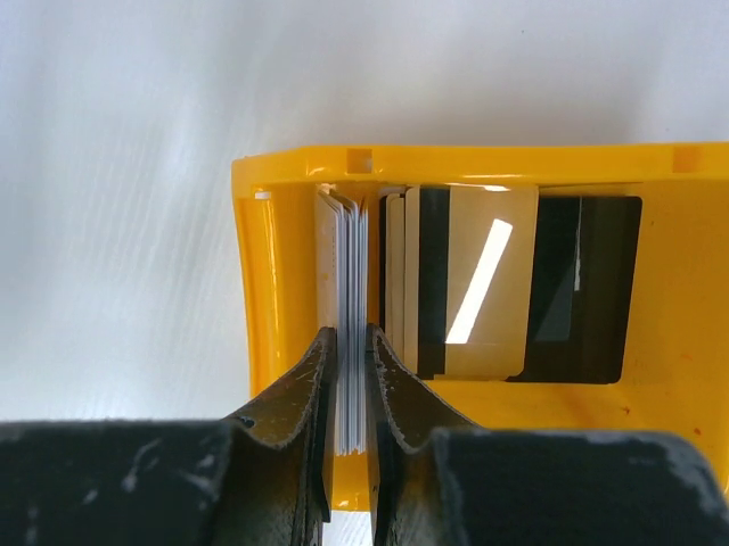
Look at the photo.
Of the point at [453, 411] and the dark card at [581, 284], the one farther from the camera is the dark card at [581, 284].
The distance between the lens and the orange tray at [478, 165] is 12 cm.
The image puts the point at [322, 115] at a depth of 20 cm.
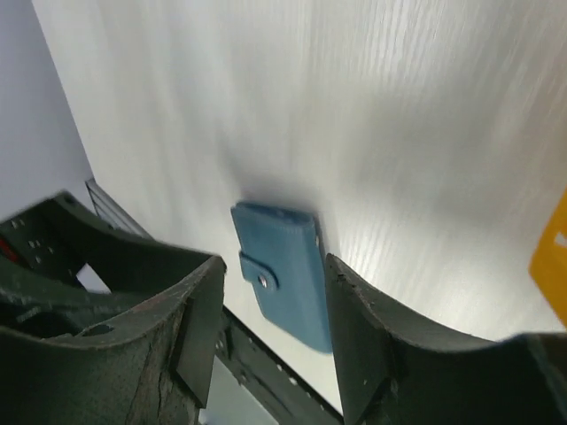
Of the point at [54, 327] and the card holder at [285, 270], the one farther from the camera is the card holder at [285, 270].
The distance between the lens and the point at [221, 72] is 21 cm.
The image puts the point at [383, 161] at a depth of 16 cm.
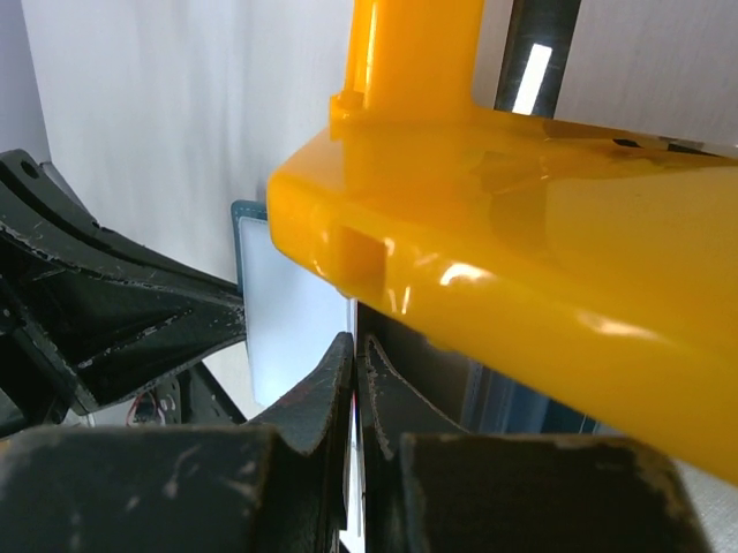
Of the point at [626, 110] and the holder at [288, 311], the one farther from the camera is the holder at [288, 311].
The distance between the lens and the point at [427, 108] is 10 cm.
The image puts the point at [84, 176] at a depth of 43 cm.
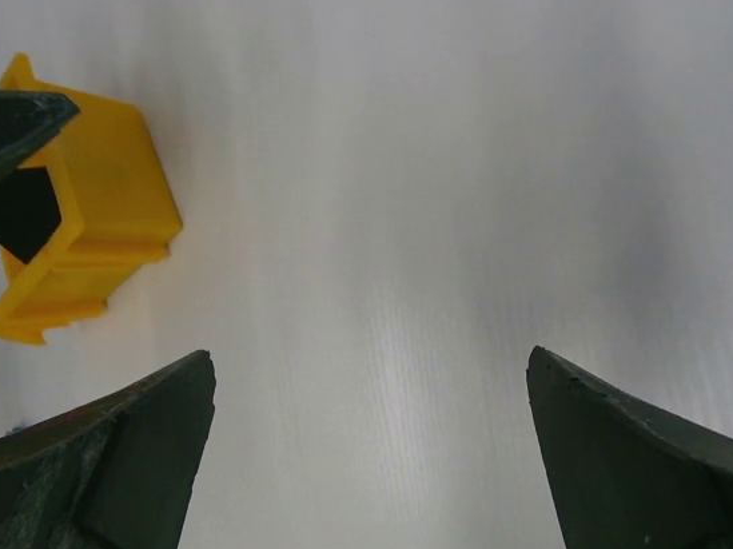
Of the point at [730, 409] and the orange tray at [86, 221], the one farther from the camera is the orange tray at [86, 221].
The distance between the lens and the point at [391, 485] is 27 cm.
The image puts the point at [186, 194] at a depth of 35 cm.
